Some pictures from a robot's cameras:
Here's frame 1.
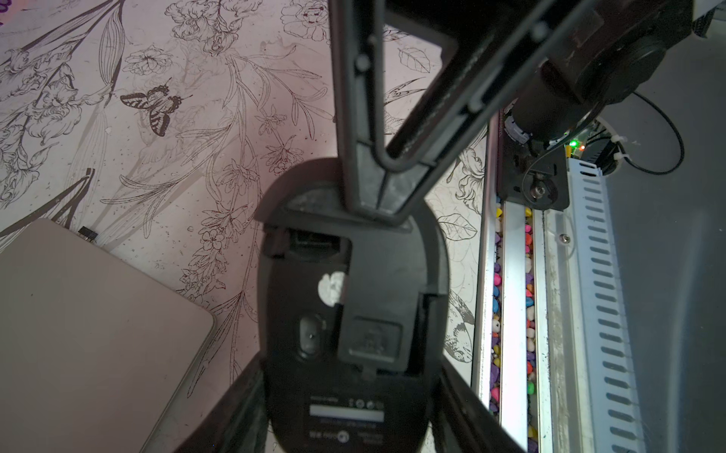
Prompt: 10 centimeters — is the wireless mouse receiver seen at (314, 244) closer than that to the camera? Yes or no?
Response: yes

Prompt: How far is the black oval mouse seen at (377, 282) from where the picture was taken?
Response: roughly 7.1 centimeters

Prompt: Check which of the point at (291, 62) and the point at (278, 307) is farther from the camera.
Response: the point at (291, 62)

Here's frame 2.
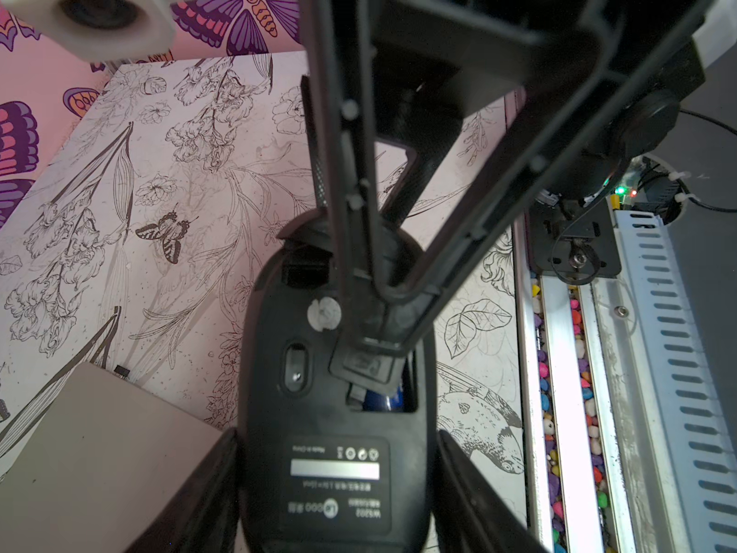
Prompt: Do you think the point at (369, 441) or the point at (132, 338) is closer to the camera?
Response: the point at (369, 441)

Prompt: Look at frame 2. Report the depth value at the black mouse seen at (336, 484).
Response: roughly 7.7 centimeters

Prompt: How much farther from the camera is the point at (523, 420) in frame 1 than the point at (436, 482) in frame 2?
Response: 11.0 centimeters

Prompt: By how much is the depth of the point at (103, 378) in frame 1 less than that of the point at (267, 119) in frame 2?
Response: 25.0 centimeters

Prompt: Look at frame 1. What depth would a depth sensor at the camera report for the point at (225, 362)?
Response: roughly 21.2 centimeters

